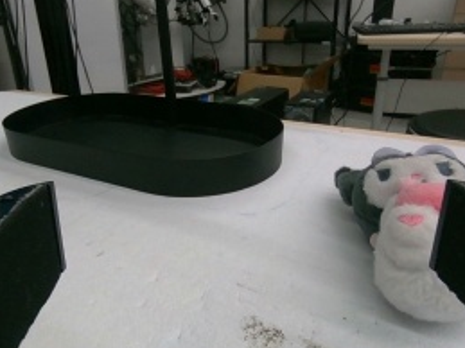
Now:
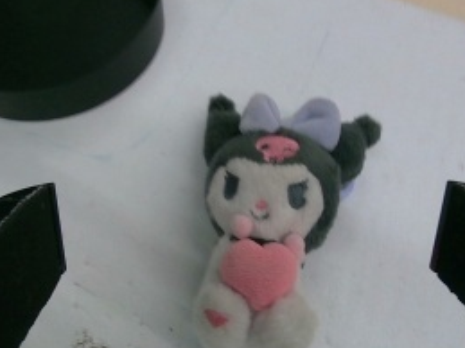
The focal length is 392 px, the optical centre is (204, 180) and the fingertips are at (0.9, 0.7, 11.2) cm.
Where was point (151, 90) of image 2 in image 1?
[279, 185]
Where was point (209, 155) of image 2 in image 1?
[346, 194]
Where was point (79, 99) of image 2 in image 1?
[222, 178]
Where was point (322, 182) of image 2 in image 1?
[462, 163]
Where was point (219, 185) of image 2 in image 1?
[373, 175]
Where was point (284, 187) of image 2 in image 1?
[432, 162]
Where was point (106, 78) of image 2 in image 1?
[249, 164]
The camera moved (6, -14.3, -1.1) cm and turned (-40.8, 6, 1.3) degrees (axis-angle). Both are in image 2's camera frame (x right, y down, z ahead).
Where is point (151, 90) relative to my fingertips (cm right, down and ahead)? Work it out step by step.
Match in image 1: (279, 185)
Lens distortion: small
With the camera's turn undone = (279, 185) rotated by (40.8, -6, -1.3) degrees = (248, -149)
Disparity in y = -149 - 90 = -239 px
Pixels from centre = -149 - 180 = -329 px
Depth = (focal length · move down - pixels from centre · move ahead) / disparity = (392 · (-14.3) - (-329) · (-1.1)) / (-239) = (-5605.6 - 361.9) / (-239) = -5967.5 / (-239) = 25.0 cm
Right of the camera = (x - centre x) · depth / focal length = (151 - 204) · 25.0 / 392 = -3.4 cm
Down from the camera = (y - centre y) · depth / focal length = (90 - 180) · 25.0 / 392 = -5.7 cm
From the fingertips = (right, down, depth) - fingertips = (-3.4, -5.7, 25.0) - (0.9, 0.7, 11.2) = (-4.3, -6.4, 13.8) cm
Would closing now pinch that exact spot? no
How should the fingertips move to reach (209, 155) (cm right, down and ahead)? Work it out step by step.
Match in image 1: (346, 194)
Lens distortion: small
With the camera's turn undone = (346, 194) rotated by (40.8, -6, -1.3) degrees = (328, -133)
Disparity in y = -133 - 155 = -288 px
Pixels from centre = -133 - 180 = -313 px
Depth = (focal length · move down - pixels from centre · move ahead) / disparity = (392 · (-14.3) - (-313) · (-1.1)) / (-288) = (-5605.6 - 344.3) / (-288) = -5949.9 / (-288) = 20.7 cm
Right of the camera = (x - centre x) · depth / focal length = (209 - 204) · 20.7 / 392 = 0.3 cm
Down from the camera = (y - centre y) · depth / focal length = (155 - 180) · 20.7 / 392 = -1.3 cm
From the fingertips = (right, down, depth) - fingertips = (0.3, -1.3, 20.7) - (0.9, 0.7, 11.2) = (-0.6, -2.0, 9.5) cm
Would closing now pinch that exact spot? no
